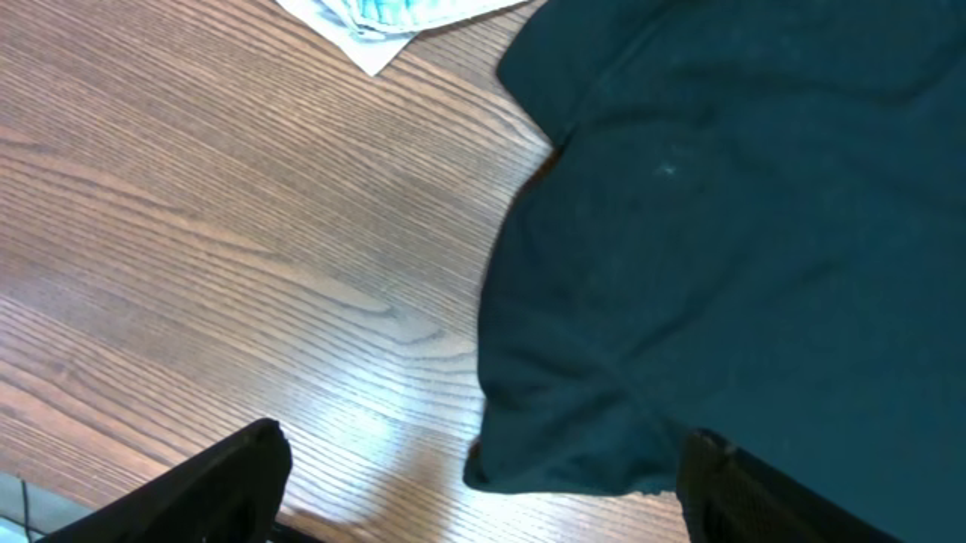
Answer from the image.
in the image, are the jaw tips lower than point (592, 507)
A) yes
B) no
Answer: B
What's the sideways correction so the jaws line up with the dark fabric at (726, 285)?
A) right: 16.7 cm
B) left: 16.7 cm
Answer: A
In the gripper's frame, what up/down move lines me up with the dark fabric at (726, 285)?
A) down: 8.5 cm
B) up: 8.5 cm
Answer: A
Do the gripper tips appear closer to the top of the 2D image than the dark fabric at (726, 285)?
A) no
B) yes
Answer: A
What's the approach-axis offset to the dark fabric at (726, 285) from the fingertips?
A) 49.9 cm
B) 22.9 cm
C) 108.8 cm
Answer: B
